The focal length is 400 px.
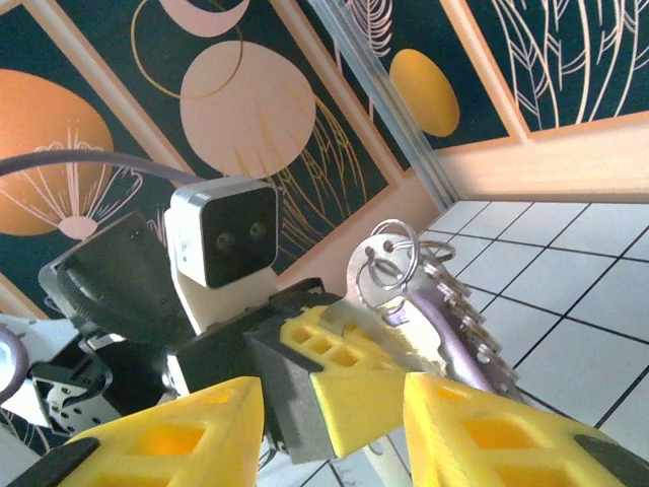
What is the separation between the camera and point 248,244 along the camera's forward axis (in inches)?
7.22

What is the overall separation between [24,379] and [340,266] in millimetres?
623

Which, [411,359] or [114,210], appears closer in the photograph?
[411,359]

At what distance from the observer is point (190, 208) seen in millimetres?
163

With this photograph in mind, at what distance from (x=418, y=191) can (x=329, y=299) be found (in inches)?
28.72

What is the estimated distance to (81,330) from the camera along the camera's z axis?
248 mm

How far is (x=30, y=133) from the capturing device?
645 millimetres

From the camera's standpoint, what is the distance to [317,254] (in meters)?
0.824

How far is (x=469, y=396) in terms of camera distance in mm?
77

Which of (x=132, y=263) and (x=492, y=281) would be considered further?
(x=492, y=281)

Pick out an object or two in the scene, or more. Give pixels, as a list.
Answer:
- key [446, 330]
- keyring [389, 267]

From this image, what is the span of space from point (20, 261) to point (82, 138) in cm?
23.0

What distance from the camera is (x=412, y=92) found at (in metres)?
0.771

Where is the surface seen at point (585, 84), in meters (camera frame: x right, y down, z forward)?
(0.321, -0.200, 0.487)

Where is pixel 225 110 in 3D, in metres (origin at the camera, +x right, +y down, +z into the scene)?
(-0.183, -0.255, 0.740)

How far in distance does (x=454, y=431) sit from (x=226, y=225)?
0.130 m

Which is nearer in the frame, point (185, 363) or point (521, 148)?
point (185, 363)

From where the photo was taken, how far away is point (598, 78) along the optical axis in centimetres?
47.0
